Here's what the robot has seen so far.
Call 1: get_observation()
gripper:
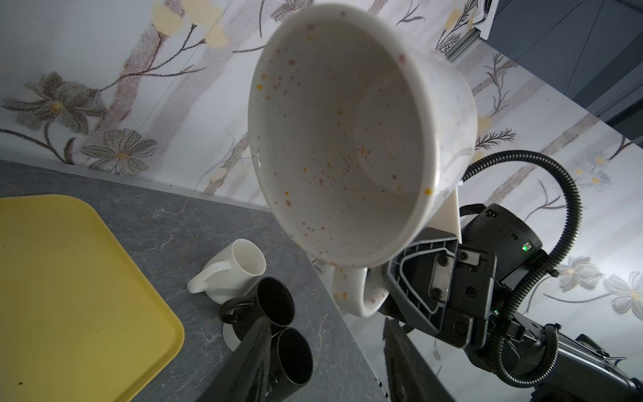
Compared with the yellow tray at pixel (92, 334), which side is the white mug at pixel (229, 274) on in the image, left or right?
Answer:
right
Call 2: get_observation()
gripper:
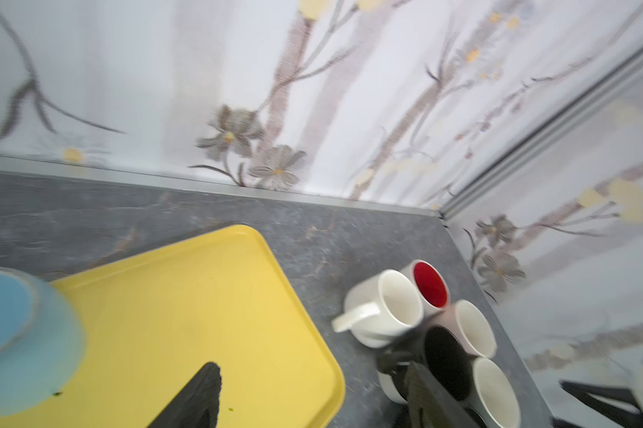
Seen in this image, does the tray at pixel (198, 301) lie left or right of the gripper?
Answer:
left
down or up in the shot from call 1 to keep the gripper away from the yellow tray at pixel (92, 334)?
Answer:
up
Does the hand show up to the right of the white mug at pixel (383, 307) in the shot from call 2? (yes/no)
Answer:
no
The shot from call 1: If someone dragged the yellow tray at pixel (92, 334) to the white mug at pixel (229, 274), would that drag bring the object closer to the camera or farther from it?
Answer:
farther
